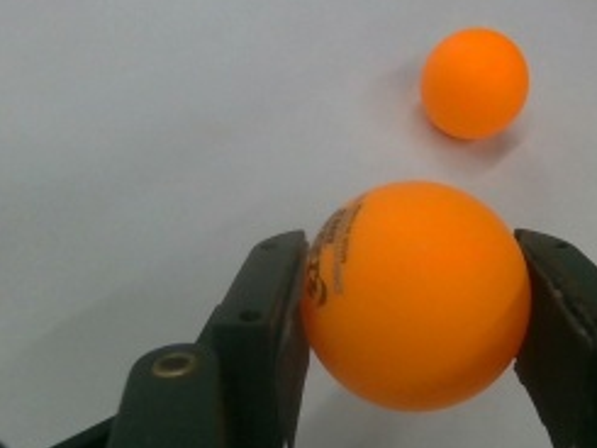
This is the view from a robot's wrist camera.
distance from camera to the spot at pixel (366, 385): 3.1 in
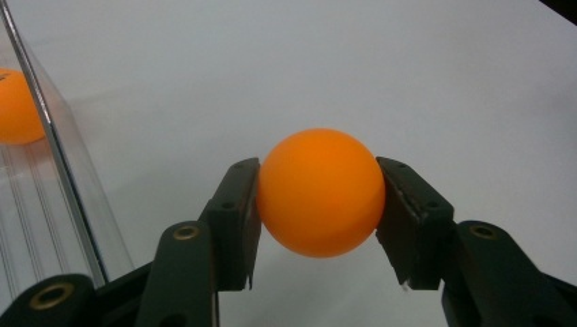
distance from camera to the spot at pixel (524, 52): 13.5 in
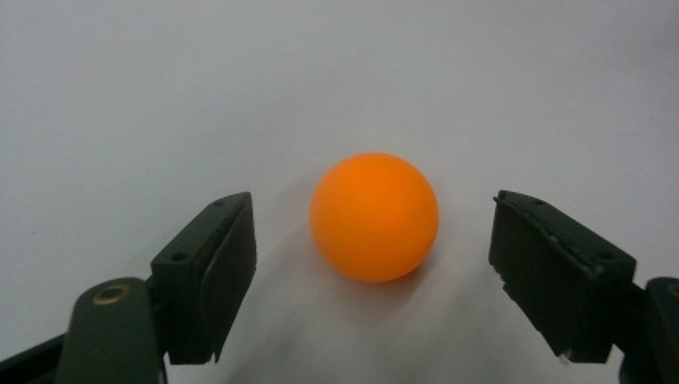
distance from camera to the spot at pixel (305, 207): 5.2 in
